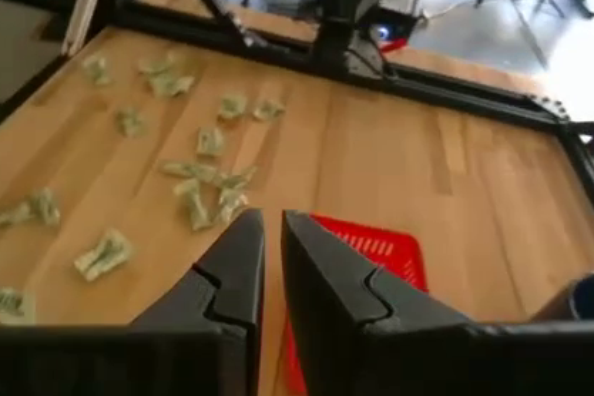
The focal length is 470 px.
How far is the shallow square red plastic bin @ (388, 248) from my fingertips? Roughly is fine.
=> 34 cm
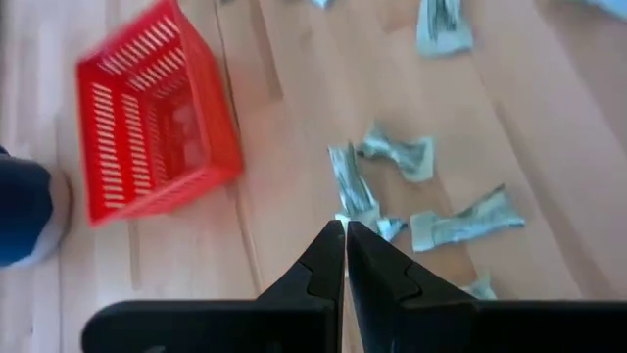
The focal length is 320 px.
How far is the shallow square red plastic bin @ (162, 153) from my fingertips? Roughly is fine.
=> 23 cm
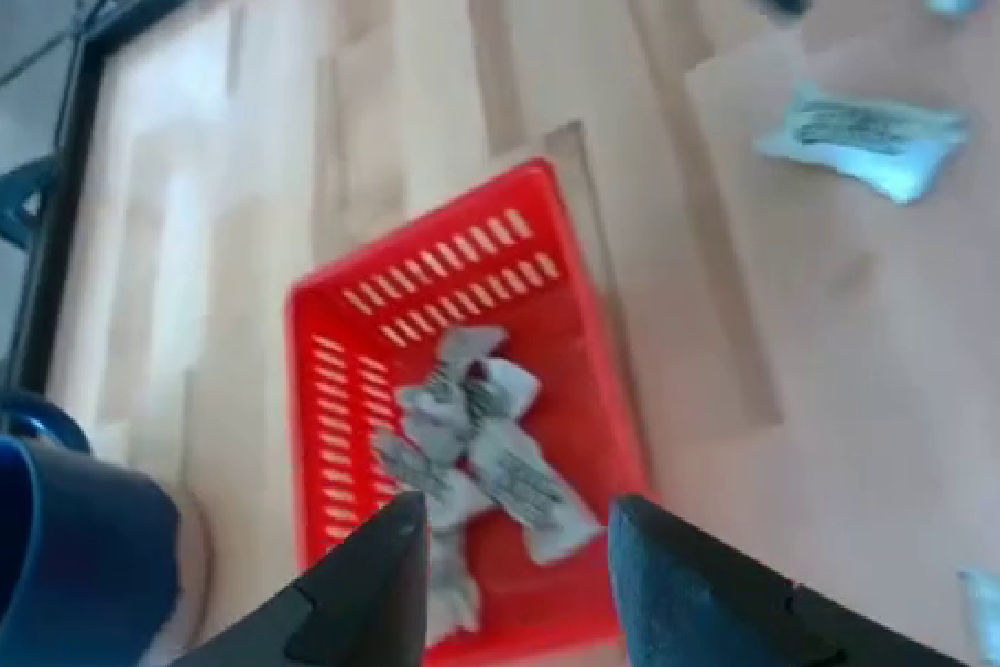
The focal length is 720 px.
How far is the dark blue mug from my fingertips? Roughly is fine.
=> 22 cm
